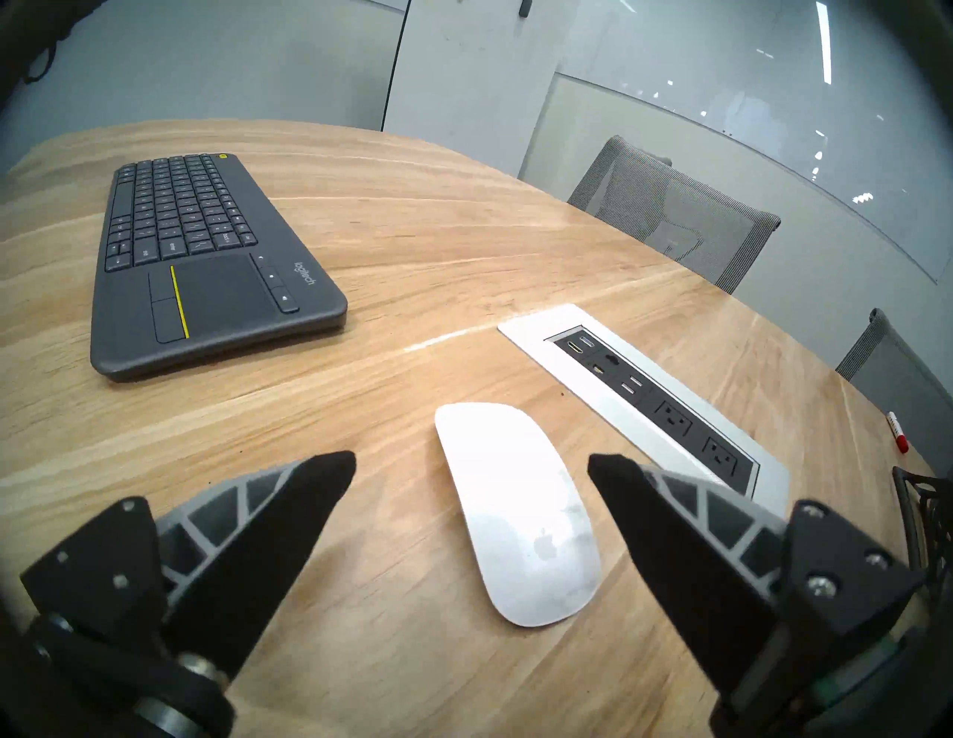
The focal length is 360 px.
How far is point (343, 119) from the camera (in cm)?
188.9
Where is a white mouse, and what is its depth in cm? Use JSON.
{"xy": [527, 521], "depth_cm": 14.5}
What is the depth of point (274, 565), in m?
0.073
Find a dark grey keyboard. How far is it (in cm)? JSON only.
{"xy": [173, 206], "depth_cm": 25.5}
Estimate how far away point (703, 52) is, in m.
1.742
